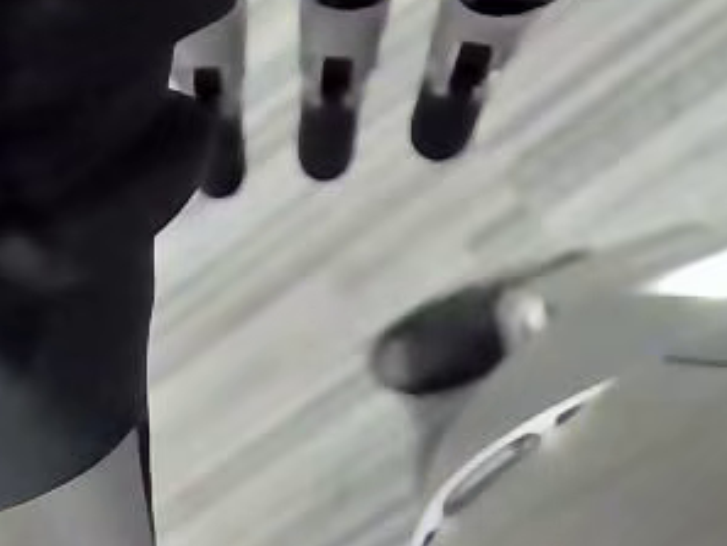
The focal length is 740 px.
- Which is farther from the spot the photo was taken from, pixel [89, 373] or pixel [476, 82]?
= pixel [476, 82]
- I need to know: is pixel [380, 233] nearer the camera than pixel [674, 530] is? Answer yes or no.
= No.
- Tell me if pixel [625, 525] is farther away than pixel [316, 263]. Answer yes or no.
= No.
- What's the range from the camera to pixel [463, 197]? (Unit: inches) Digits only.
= 23.7
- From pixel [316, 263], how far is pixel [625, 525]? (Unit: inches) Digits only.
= 19.3
